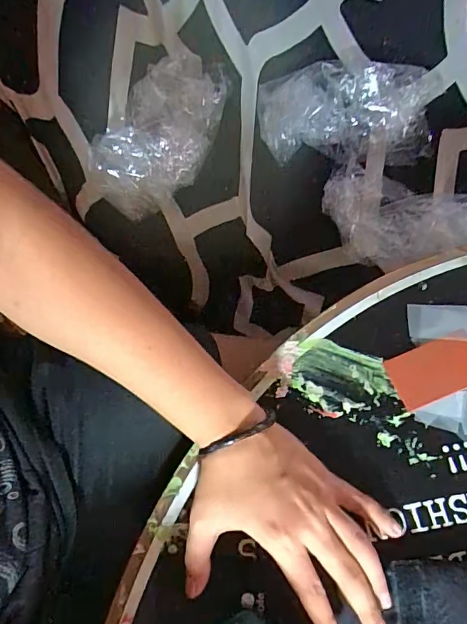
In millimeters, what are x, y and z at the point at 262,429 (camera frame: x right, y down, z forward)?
(22, 91, 341)

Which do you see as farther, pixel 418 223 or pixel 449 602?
pixel 418 223

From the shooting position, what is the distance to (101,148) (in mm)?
806

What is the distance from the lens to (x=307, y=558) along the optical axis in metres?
0.315

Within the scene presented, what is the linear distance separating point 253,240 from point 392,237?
0.775ft

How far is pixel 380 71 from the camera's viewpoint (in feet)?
2.568

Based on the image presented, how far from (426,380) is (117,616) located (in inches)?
12.84

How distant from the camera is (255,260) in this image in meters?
0.836

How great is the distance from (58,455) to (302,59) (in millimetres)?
785

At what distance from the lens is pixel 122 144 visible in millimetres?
782

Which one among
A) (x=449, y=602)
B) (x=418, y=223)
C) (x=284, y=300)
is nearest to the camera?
(x=449, y=602)

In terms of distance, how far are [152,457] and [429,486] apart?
0.245 meters

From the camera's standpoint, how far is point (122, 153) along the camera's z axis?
2.622 ft

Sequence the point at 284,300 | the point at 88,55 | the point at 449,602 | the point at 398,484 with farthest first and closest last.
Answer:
1. the point at 88,55
2. the point at 284,300
3. the point at 398,484
4. the point at 449,602

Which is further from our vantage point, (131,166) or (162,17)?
(162,17)

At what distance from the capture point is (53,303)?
12.40 inches

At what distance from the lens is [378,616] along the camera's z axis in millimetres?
306

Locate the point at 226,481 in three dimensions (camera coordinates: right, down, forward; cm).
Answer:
(-0.6, 12.8, 33.2)

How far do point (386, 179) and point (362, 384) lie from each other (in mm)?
572

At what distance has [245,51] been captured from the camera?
3.152 ft

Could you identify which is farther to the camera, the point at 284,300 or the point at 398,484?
the point at 284,300

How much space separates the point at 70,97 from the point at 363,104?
0.694 m

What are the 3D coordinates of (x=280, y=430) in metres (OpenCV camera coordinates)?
(0.038, 0.096, 0.359)
